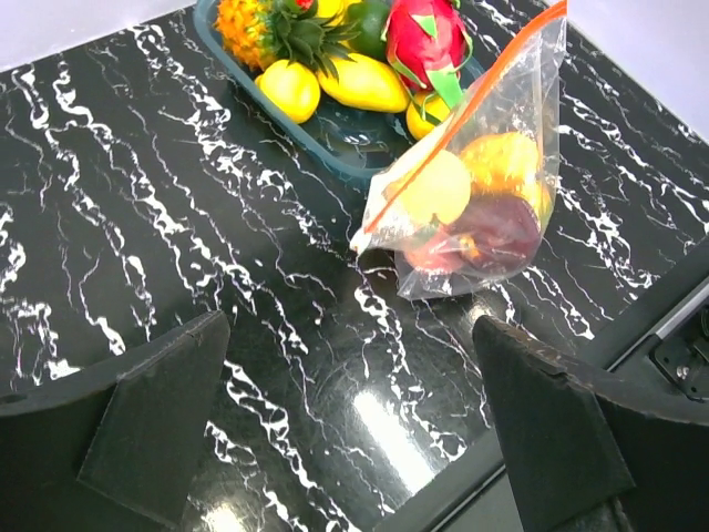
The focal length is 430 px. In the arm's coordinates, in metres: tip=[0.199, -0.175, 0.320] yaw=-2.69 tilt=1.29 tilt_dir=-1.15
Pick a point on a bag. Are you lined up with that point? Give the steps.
Bag: at (461, 207)
Spot straight below the gripper: (319, 415)
Gap right in the picture ~ 0.118 m
Gap up in the picture ~ 0.172 m
Picture right, in the arm's axes = (cos(yaw), sin(yaw)) = (cos(-2.69), sin(-2.69)) = (-0.900, -0.436)
Picture up, in the arm's axes = (-sin(yaw), cos(yaw)) = (0.436, -0.900)
Move = gap right * picture right + gap up * picture up = 0.118 * (-0.900, -0.436) + 0.172 * (0.436, -0.900) = (-0.031, -0.206) m
New position = tip + move = (0.199, -0.175) + (-0.031, -0.206) = (0.168, -0.381) m
Distance to move = sqrt((-0.031)**2 + (-0.206)**2) = 0.208 m
Lined up (within 0.02 m)? 0.208 >= 0.02, so no
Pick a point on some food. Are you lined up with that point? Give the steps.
Food: at (368, 85)
Spot straight below the gripper: (319, 415)
Gap right in the picture ~ 0.040 m
Gap up in the picture ~ 0.373 m
Picture right, in the arm's axes = (cos(yaw), sin(yaw)) = (cos(-2.69), sin(-2.69)) = (-0.900, -0.436)
Picture up, in the arm's axes = (-sin(yaw), cos(yaw)) = (0.436, -0.900)
Move = gap right * picture right + gap up * picture up = 0.040 * (-0.900, -0.436) + 0.373 * (0.436, -0.900) = (0.127, -0.353) m
New position = tip + move = (0.199, -0.175) + (0.127, -0.353) = (0.326, -0.528) m
Distance to move = sqrt(0.127**2 + (-0.353)**2) = 0.375 m
Lined up (within 0.02 m)? 0.375 >= 0.02, so no
